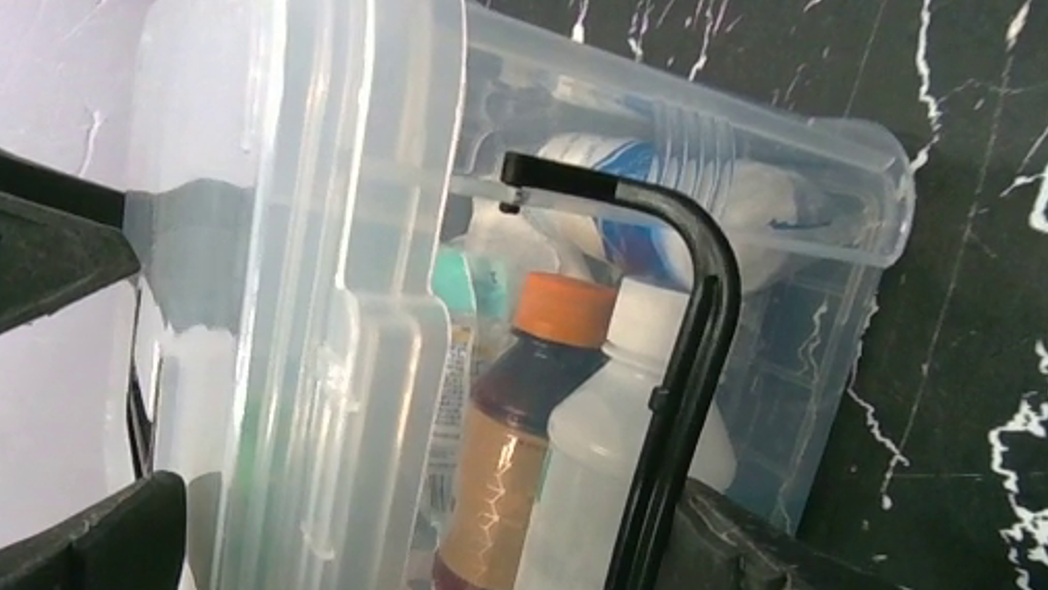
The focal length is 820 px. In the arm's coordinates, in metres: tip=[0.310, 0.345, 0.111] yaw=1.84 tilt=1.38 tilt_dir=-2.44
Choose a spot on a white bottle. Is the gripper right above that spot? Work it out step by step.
White bottle: at (599, 425)
Where the gripper would land: (421, 488)
Offset right in the picture: about 0.021 m
Offset up in the picture: about 0.011 m
Picture right, in the arm's axes = (cos(yaw), sin(yaw)) = (cos(1.84), sin(1.84)) = (-0.266, 0.964)
Picture up, in the arm's axes = (-sin(yaw), cos(yaw)) = (-0.964, -0.266)
Move = offset right * picture right + offset up * picture up = 0.021 * (-0.266, 0.964) + 0.011 * (-0.964, -0.266) = (-0.016, 0.017) m
Target = tip + move = (0.310, 0.345) + (-0.016, 0.017) = (0.294, 0.362) m
Distance to move = sqrt((-0.016)^2 + 0.017^2) = 0.023 m
Lined up (within 0.02 m)? 0.023 >= 0.02, so no
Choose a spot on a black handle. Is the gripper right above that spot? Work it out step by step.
Black handle: at (682, 398)
Where the gripper would land: (421, 488)
Offset right in the picture: about 0.044 m
Offset up in the picture: about 0.011 m
Picture right, in the arm's axes = (cos(yaw), sin(yaw)) = (cos(1.84), sin(1.84)) = (-0.266, 0.964)
Picture up, in the arm's axes = (-sin(yaw), cos(yaw)) = (-0.964, -0.266)
Move = offset right * picture right + offset up * picture up = 0.044 * (-0.266, 0.964) + 0.011 * (-0.964, -0.266) = (-0.022, 0.039) m
Target = tip + move = (0.310, 0.345) + (-0.022, 0.039) = (0.288, 0.384) m
Distance to move = sqrt((-0.022)^2 + 0.039^2) = 0.045 m
Lined up (within 0.02 m)? 0.045 >= 0.02, so no
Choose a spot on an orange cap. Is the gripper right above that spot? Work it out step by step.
Orange cap: at (576, 326)
Where the gripper would land: (421, 488)
Offset right in the picture: about 0.020 m
Offset up in the picture: about 0.029 m
Picture right, in the arm's axes = (cos(yaw), sin(yaw)) = (cos(1.84), sin(1.84)) = (-0.266, 0.964)
Picture up, in the arm's axes = (-sin(yaw), cos(yaw)) = (-0.964, -0.266)
Move = offset right * picture right + offset up * picture up = 0.020 * (-0.266, 0.964) + 0.029 * (-0.964, -0.266) = (-0.033, 0.012) m
Target = tip + move = (0.310, 0.345) + (-0.033, 0.012) = (0.277, 0.357) m
Distance to move = sqrt((-0.033)^2 + 0.012^2) = 0.035 m
Lined up (within 0.02 m)? 0.035 >= 0.02, so no
